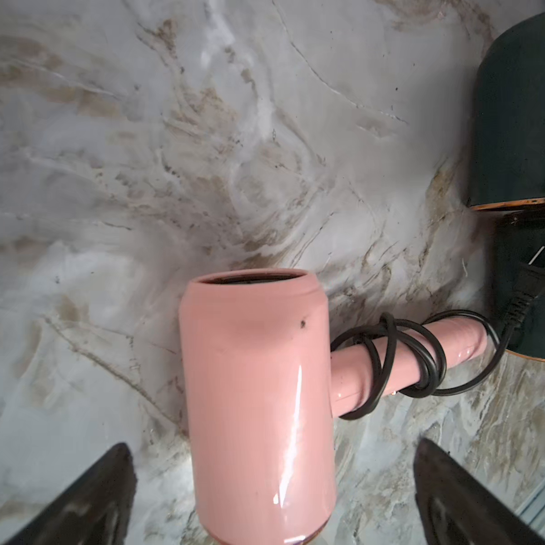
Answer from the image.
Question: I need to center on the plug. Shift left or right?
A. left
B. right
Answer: B

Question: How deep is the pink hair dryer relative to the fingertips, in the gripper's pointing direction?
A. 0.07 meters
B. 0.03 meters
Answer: B

